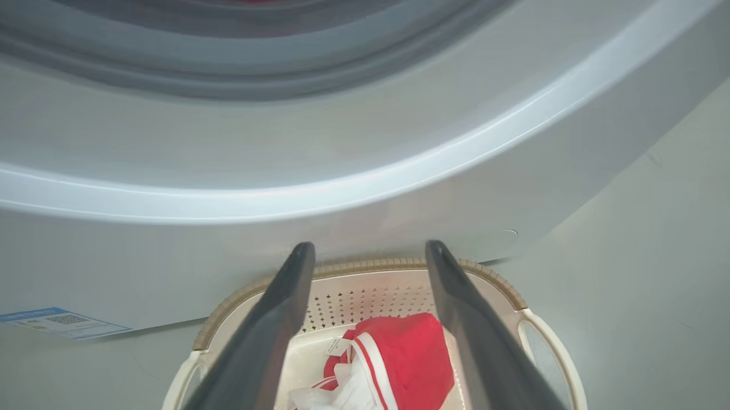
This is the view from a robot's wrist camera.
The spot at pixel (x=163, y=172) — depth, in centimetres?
14.8 cm
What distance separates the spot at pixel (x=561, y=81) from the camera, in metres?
0.144 m
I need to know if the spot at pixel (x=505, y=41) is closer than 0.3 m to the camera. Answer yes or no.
yes
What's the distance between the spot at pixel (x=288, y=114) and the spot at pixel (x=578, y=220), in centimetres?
47.5 cm
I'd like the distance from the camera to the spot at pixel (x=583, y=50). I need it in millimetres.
133 mm
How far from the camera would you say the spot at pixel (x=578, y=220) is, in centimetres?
43.2 cm
